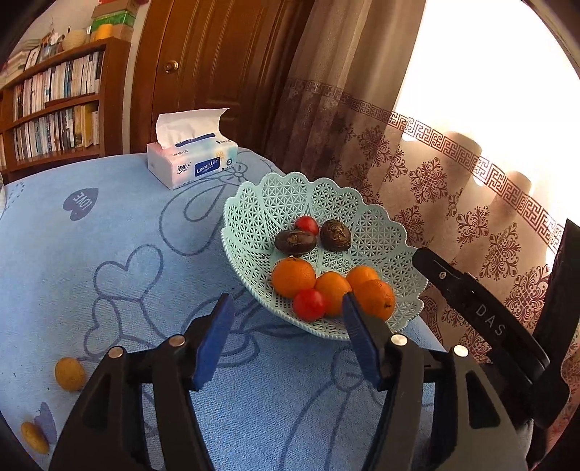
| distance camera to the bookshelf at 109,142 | 0.724 metres |
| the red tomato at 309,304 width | 0.026 metres |
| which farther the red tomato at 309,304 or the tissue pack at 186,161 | the tissue pack |
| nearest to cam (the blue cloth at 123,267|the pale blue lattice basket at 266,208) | the blue cloth |
